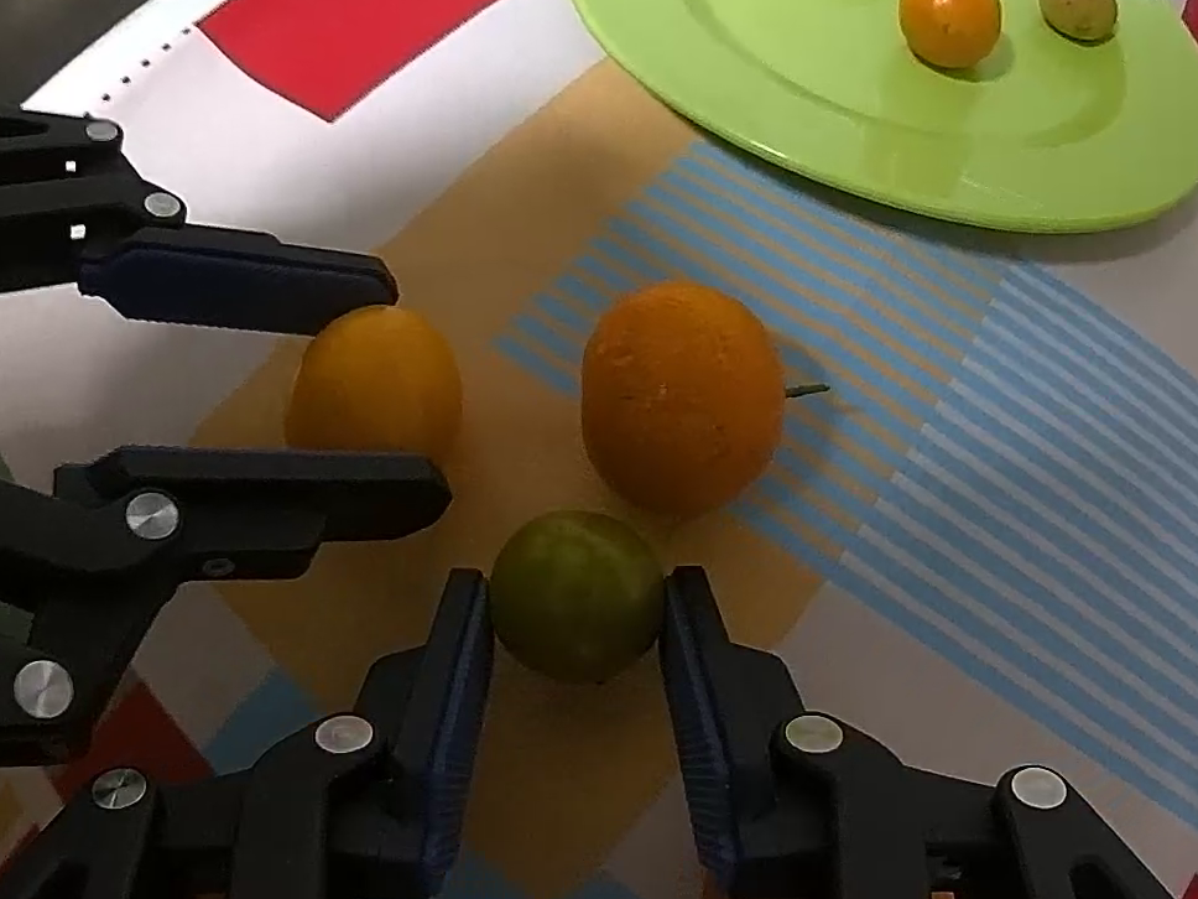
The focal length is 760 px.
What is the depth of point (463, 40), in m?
0.219
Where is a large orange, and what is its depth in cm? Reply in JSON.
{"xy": [677, 396], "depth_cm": 11.8}
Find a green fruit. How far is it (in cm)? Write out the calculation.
Position in the image: (576, 594)
Opposite edges: (488, 590), (662, 603)
Apparent size = sqrt((662 - 488)^2 + (603 - 590)^2) = 174 px
Physical size: about 2.6 cm
Distance from the camera = focal length * physical size / apparent size = 760 * 2.6 / 174 = 11.4 cm
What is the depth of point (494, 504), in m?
0.148
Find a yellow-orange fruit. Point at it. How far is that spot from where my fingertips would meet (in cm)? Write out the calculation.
Where the fingertips would meet: pixel (581, 595), depth: about 12.9 cm
Yellow-orange fruit: pixel (379, 390), depth: about 12.5 cm
Ahead = object depth - fingertip depth = 12.5 - 12.9 = -0.4 cm
Right of the fingertips: about -3.4 cm
Down from the fingertips: about -3.6 cm
Distance = sqrt(ahead^2 + right^2 + down^2) = sqrt((-0.4)^2 + (-3.4)^2 + (-3.6)^2) = 5.0 cm
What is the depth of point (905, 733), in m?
0.120
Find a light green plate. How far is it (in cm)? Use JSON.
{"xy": [689, 31], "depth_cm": 19.4}
